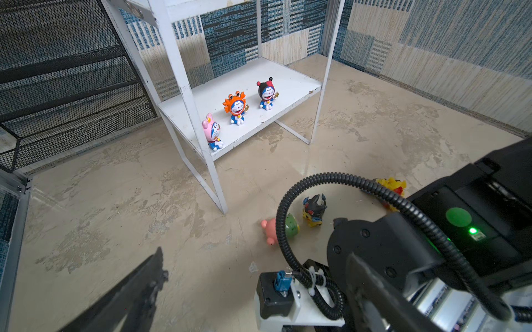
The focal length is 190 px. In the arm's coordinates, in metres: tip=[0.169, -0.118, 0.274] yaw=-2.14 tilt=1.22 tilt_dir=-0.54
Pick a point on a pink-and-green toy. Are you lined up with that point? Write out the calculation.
Pink-and-green toy: at (270, 232)
Where the gripper would land if lowered straight down: (266, 320)
Gap right in the picture ≈ 0.013 m
Gap up in the picture ≈ 0.113 m
Picture right, in the arm's axes = (cos(yaw), sin(yaw)) = (cos(-2.14), sin(-2.14)) = (-0.539, -0.842)
Picture up, in the arm's axes = (-sin(yaw), cos(yaw)) = (0.842, -0.539)
Move = gap right · picture right + gap up · picture up = 0.013 · (-0.539, -0.842) + 0.113 · (0.842, -0.539) = (0.088, -0.072) m
Target = tip + move = (0.169, -0.118) + (0.088, -0.072) = (0.257, -0.190) m
Length of the move = √(0.088² + (-0.072)²) = 0.114 m
Lined up (within 0.02 m)? 0.114 ≥ 0.02, so no
